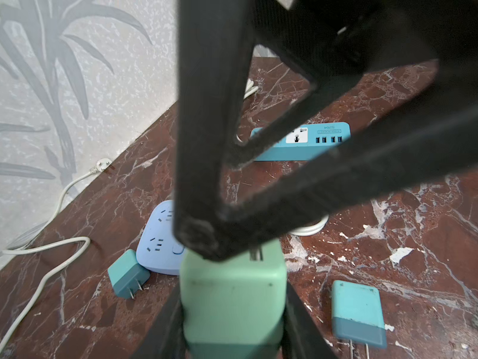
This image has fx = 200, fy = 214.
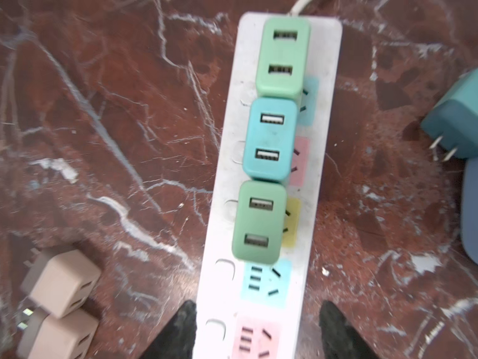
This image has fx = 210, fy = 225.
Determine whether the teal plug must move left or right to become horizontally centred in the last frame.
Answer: left
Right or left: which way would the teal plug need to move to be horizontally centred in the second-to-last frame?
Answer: right
